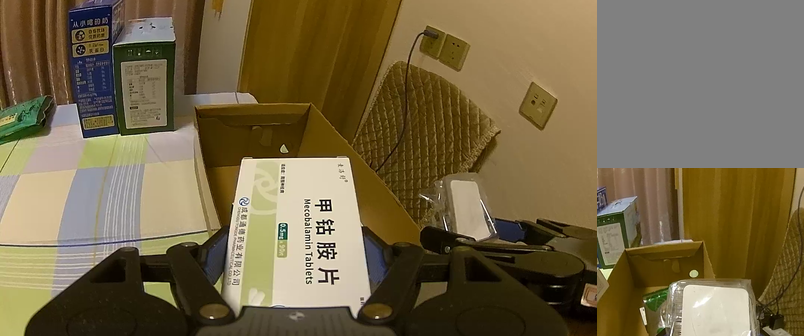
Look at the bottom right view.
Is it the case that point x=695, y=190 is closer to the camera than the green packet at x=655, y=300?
No
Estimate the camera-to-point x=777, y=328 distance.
About 697 mm.
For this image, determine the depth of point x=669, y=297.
That's 133 mm.
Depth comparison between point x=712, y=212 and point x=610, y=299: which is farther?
point x=712, y=212
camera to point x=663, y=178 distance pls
Estimated at 1399 mm.
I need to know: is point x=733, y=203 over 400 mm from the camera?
Yes
